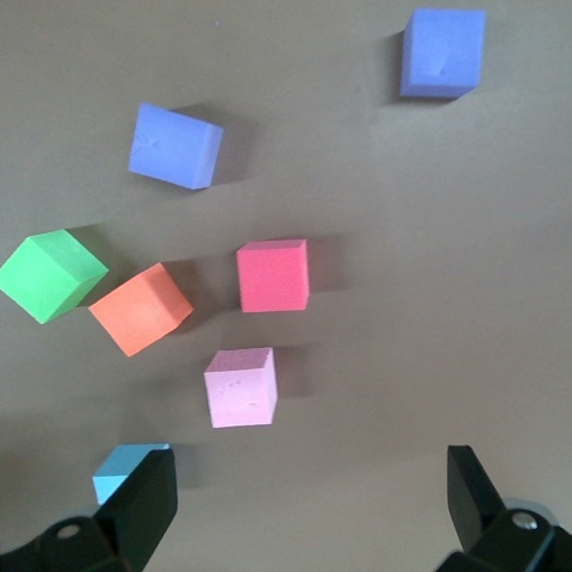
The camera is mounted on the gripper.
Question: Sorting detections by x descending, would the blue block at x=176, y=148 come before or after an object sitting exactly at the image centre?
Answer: after

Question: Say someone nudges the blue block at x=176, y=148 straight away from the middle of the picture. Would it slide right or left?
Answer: left

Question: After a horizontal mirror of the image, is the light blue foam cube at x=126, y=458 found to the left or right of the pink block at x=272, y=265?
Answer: right

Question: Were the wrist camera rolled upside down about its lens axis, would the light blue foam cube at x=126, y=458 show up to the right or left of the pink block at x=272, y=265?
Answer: right

